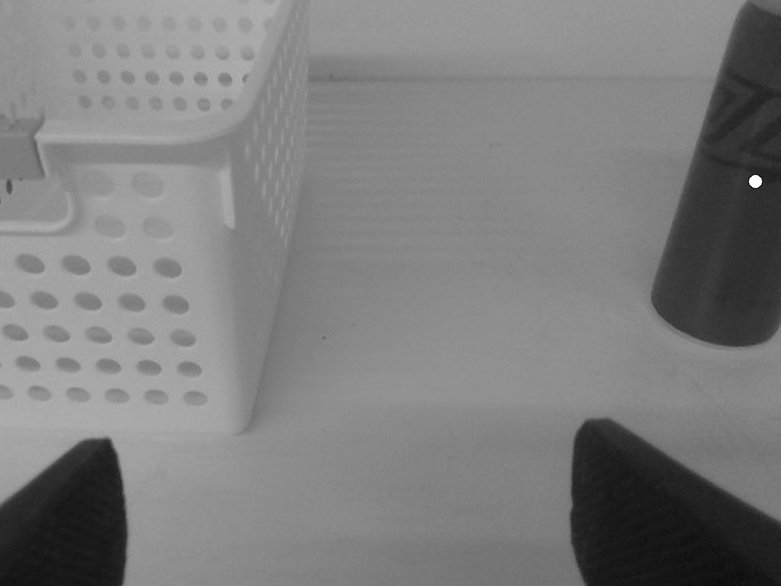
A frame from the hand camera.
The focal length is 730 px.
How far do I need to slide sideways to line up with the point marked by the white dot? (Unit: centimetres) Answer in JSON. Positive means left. {"left_cm": -15.5}
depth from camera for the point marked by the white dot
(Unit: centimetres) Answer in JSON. {"estimate_cm": 27.7}
